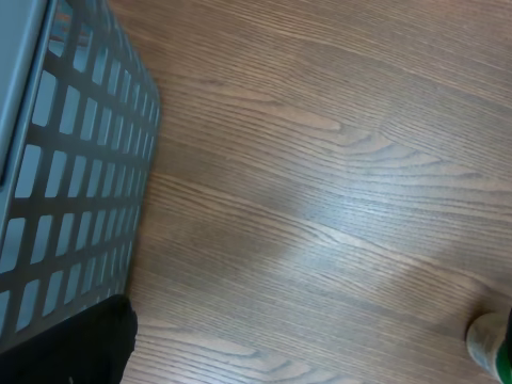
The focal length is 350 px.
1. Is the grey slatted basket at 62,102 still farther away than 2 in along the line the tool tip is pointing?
Yes
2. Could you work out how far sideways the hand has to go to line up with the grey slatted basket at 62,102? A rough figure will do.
That's 5 in to the left.
